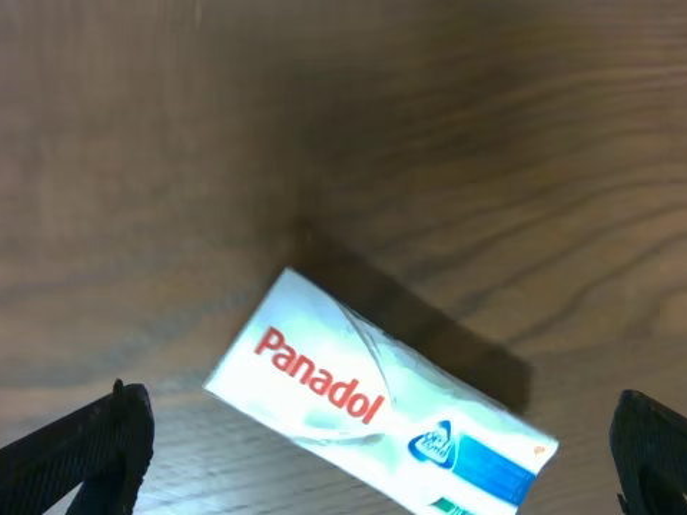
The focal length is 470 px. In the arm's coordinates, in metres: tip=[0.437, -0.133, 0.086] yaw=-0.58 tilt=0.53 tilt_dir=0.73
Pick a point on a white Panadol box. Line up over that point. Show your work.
White Panadol box: pixel (317, 374)
Going straight down, the gripper lands at: (352, 372)
Gap right in the picture ~ -0.012 m
Gap up in the picture ~ 0.000 m
Picture right, in the arm's axes = (cos(yaw), sin(yaw)) = (cos(-0.58), sin(-0.58)) = (0.836, -0.548)
Picture up, in the arm's axes = (-sin(yaw), cos(yaw)) = (0.548, 0.836)
Move = gap right * picture right + gap up * picture up = -0.012 * (0.836, -0.548) + 0.000 * (0.548, 0.836) = (-0.010, 0.007) m
Goal = tip + move = (0.437, -0.133) + (-0.010, 0.007) = (0.427, -0.126) m
Length of the move = sqrt((-0.010)**2 + 0.007**2) = 0.012 m
Lined up before the move (within 0.02 m)? 0.012 < 0.02, so yes
